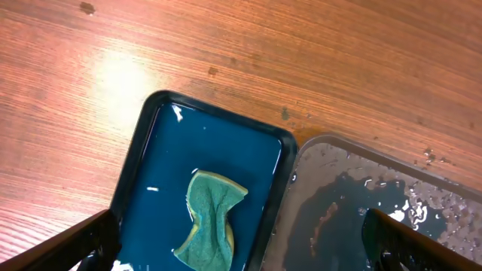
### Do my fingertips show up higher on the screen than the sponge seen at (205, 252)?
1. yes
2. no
1. yes

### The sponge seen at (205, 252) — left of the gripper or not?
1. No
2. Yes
2. Yes

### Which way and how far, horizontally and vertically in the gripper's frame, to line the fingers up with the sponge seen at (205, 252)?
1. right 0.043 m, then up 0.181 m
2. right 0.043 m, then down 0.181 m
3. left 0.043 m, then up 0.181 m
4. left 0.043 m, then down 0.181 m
4. left 0.043 m, then down 0.181 m

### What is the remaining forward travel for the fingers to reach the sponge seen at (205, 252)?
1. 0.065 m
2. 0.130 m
2. 0.130 m

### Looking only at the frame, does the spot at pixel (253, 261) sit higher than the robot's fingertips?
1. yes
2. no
2. no

